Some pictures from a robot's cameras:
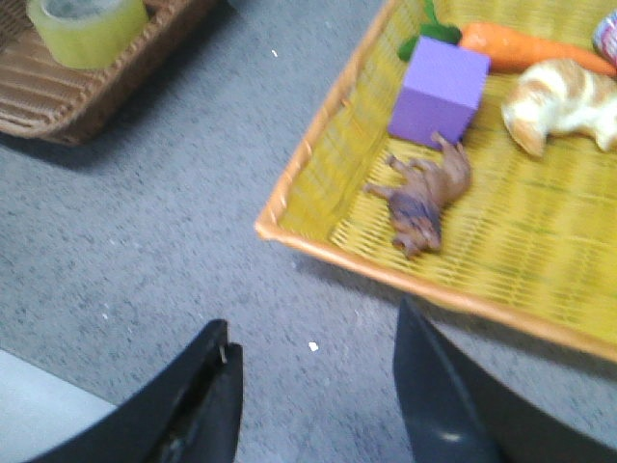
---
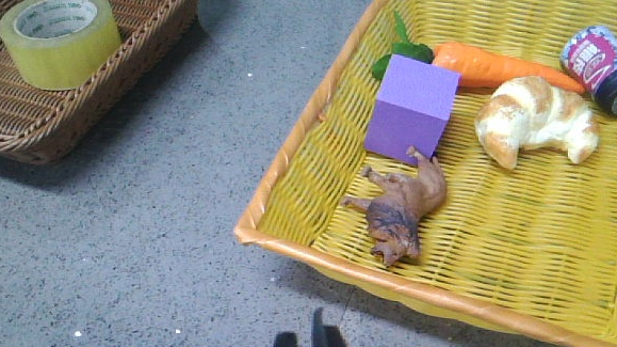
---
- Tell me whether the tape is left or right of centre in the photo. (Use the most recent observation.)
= left
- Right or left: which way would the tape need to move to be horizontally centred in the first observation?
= right
